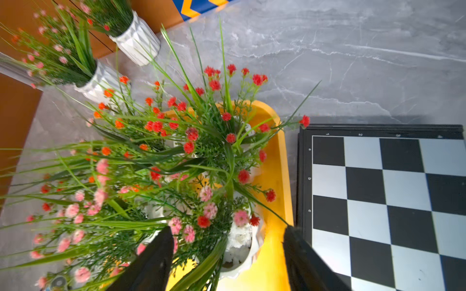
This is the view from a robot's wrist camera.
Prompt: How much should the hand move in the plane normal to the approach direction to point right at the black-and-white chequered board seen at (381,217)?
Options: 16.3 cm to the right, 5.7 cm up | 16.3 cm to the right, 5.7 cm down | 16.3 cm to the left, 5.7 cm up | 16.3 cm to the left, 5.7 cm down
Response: 16.3 cm to the right, 5.7 cm down

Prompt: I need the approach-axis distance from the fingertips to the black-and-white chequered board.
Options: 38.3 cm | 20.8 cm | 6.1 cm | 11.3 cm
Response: 6.1 cm

